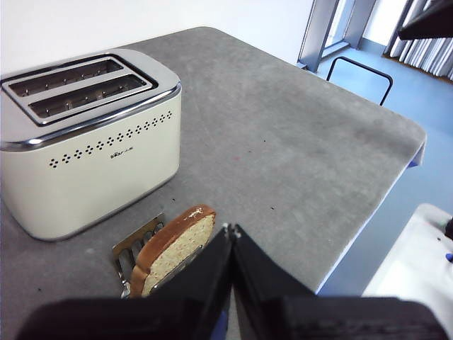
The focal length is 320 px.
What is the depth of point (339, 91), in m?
0.894
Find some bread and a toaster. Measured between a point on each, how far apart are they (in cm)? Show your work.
Bread: pixel (187, 233), depth ≈ 33.2 cm
Toaster: pixel (92, 122), depth ≈ 36.2 cm
Offset in the image plane ≈ 16.3 cm
Depth offset = 36.2 − 33.2 = 3.0 cm
Distance = √(offset in the image plane² + depth offset²) = √(16.3² + 3.0²) = 16.6 cm
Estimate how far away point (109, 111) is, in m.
0.376
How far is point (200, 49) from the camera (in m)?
0.983
